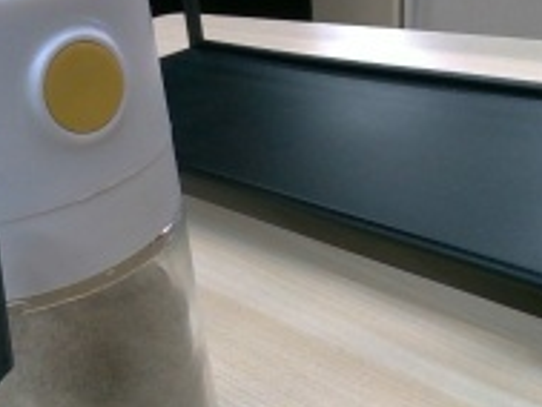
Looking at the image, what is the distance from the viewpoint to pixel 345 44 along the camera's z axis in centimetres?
54.4

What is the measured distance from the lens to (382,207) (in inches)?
10.44

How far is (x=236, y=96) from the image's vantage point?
1.336 ft

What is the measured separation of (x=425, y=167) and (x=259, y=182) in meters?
0.08

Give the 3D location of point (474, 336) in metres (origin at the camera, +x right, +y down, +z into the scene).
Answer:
(0.064, 0.042, 0.199)

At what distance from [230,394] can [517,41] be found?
42.3cm

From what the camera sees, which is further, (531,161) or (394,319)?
(531,161)

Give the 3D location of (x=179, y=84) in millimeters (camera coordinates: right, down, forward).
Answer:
(-65, -84, 441)

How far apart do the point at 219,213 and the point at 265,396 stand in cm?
11.4

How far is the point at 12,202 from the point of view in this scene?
0.09 meters

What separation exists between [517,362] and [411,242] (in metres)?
0.06

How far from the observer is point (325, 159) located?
31.3cm

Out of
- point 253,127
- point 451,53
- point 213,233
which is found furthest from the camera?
point 451,53

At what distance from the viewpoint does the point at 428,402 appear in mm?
177

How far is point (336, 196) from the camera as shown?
0.909 feet

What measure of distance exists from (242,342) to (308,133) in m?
0.17

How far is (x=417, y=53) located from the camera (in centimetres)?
50.0

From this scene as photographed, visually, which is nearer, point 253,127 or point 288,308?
point 288,308

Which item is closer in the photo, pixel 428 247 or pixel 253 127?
pixel 428 247

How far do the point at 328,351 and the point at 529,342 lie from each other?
62 mm

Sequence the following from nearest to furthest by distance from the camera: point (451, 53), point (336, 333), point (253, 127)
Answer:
point (336, 333)
point (253, 127)
point (451, 53)

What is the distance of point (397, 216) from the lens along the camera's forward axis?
258mm

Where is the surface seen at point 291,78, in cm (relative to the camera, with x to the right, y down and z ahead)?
(1.3, -8.6, 43.1)
